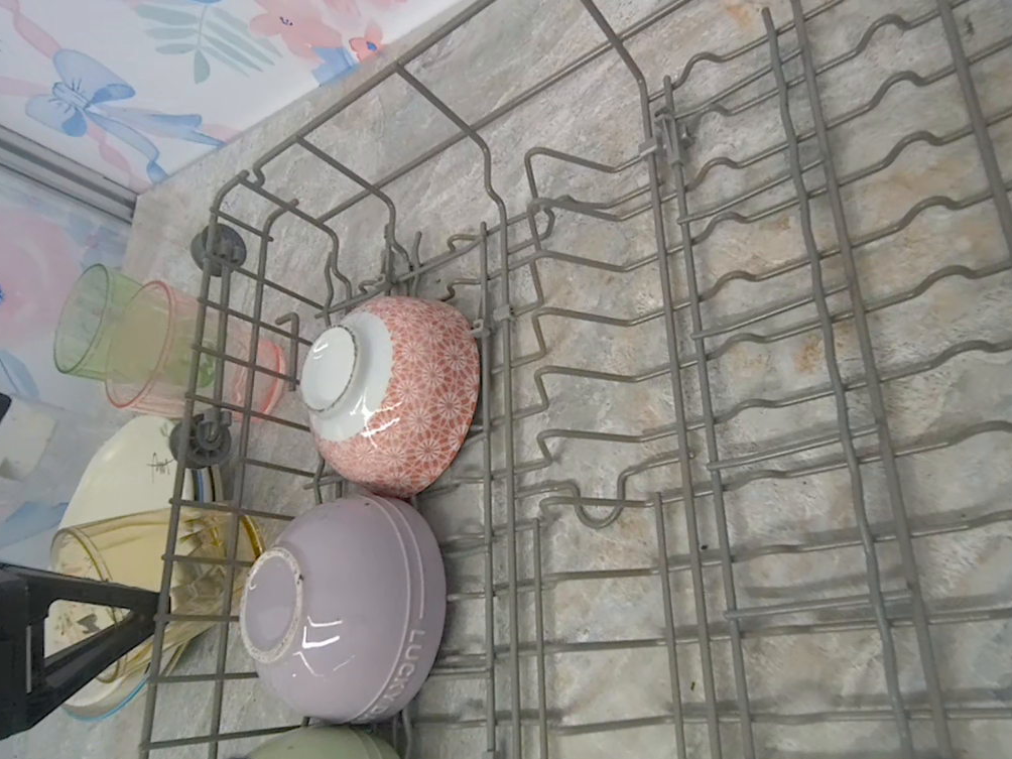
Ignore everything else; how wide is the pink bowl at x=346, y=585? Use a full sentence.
The pink bowl at x=346, y=585 is roughly 4.0 inches across.
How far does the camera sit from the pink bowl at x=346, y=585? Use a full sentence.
In this image, the depth of the pink bowl at x=346, y=585 is roughly 12.9 inches.
